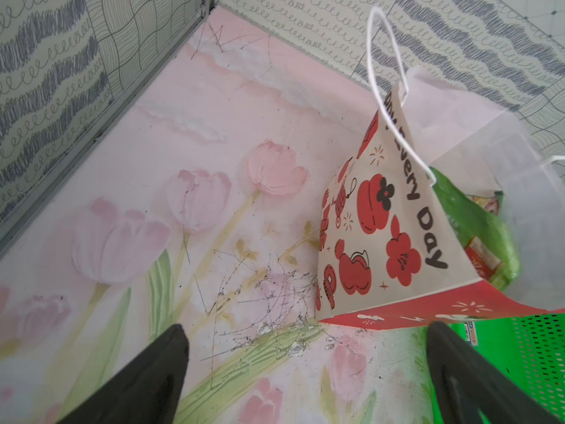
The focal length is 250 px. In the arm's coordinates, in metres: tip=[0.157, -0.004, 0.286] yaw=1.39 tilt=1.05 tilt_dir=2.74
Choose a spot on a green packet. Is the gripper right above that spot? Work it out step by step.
Green packet: at (483, 234)
Spot straight below the gripper: (229, 350)
Gap right in the image: about 0.130 m
Gap up in the image: about 0.060 m
Image right, in the arm's axes = (cos(yaw), sin(yaw)) = (cos(1.39), sin(1.39)) = (0.180, 0.984)
Image up, in the arm's axes = (-sin(yaw), cos(yaw)) = (-0.984, 0.180)
Move = gap right * image right + gap up * image up = 0.130 * (0.180, 0.984) + 0.060 * (-0.984, 0.180) = (-0.036, 0.139) m
New position = tip + move = (0.157, -0.004) + (-0.036, 0.139) = (0.121, 0.135) m
Length of the move = sqrt((-0.036)^2 + 0.139^2) = 0.144 m
Lined up (within 0.02 m)? 0.144 >= 0.02, so no
